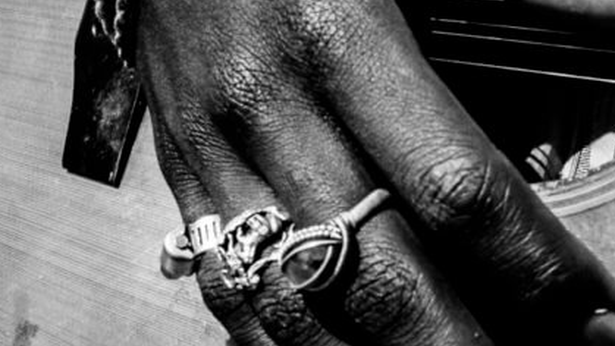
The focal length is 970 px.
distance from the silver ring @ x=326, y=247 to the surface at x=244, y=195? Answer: around 3.0cm
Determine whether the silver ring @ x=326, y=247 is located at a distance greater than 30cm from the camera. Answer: no
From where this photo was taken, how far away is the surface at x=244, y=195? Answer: around 20.4cm
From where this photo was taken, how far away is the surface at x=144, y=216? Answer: around 28.6cm
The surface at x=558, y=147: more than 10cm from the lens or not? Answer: yes
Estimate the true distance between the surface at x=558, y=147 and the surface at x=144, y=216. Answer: around 12.8cm
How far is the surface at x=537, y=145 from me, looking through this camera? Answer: around 30.5cm
